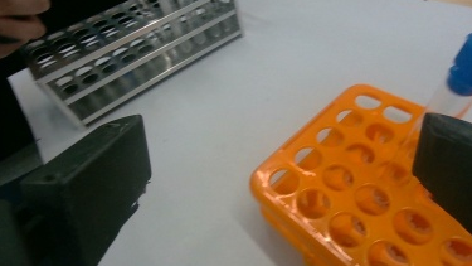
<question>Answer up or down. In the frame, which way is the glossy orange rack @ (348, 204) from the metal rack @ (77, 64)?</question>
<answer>down</answer>
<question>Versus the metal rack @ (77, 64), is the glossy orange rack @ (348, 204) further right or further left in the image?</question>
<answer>right</answer>
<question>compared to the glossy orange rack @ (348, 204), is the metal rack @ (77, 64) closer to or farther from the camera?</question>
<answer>farther</answer>
